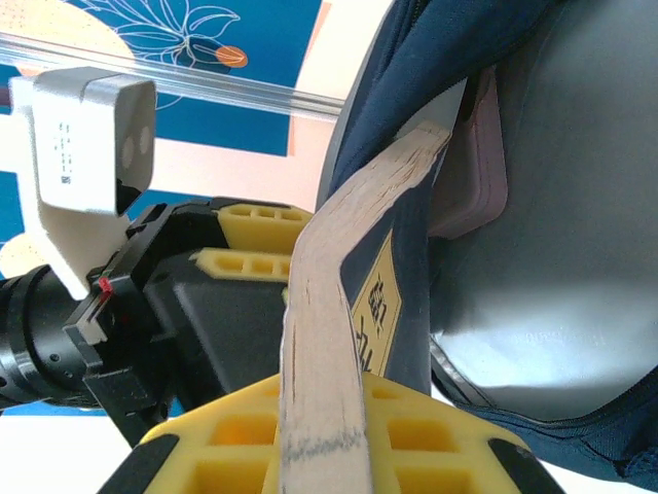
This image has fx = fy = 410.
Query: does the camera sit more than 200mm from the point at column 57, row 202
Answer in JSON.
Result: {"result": false}
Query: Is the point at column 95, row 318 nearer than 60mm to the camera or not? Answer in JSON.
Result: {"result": false}
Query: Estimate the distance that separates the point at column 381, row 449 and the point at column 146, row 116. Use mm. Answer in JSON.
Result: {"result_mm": 150}
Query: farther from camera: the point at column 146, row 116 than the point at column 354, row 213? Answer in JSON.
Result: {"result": true}
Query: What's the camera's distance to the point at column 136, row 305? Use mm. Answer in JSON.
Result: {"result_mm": 143}
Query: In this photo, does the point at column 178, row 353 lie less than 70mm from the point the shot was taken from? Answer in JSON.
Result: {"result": false}
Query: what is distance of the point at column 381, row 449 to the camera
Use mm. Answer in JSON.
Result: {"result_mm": 61}
